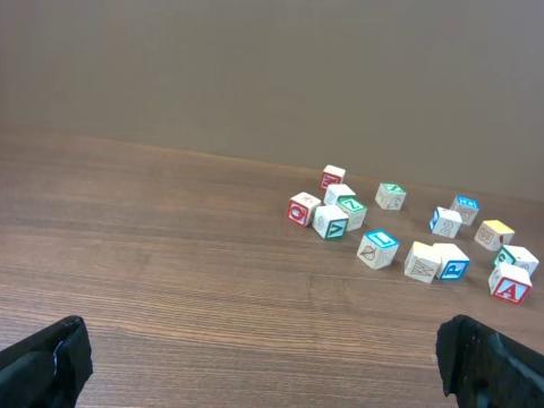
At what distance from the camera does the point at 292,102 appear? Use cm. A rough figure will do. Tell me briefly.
The point at 292,102 has a depth from the camera of 58 centimeters.

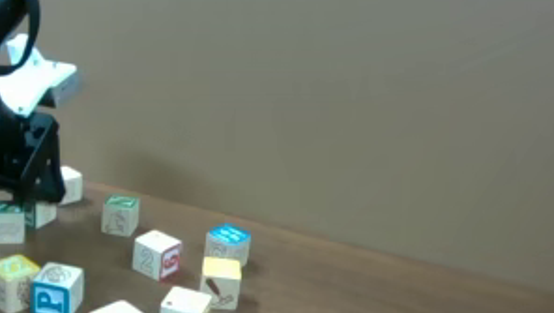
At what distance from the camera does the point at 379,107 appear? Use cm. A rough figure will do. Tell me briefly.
The point at 379,107 has a depth from the camera of 60 centimeters.

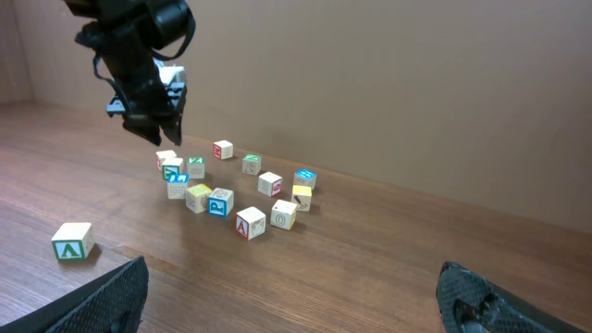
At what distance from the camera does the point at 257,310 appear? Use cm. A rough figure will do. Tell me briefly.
The point at 257,310 has a depth from the camera of 30 centimeters.

